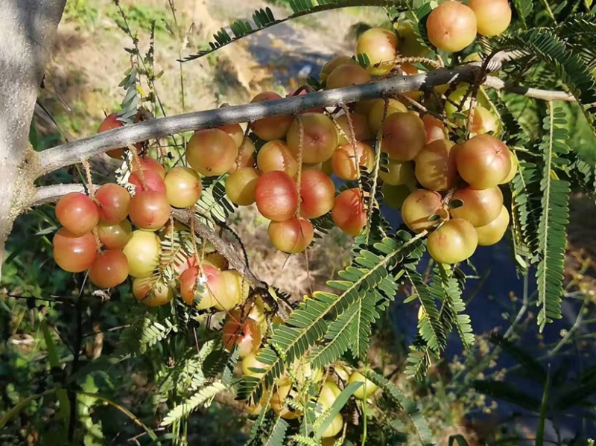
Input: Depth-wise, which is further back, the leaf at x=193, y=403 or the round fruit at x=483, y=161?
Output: the leaf
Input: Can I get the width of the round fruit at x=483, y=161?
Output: roughly 2.7 centimetres
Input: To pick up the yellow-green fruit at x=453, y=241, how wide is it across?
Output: roughly 2.6 centimetres
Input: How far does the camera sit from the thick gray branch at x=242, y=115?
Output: roughly 38.4 centimetres
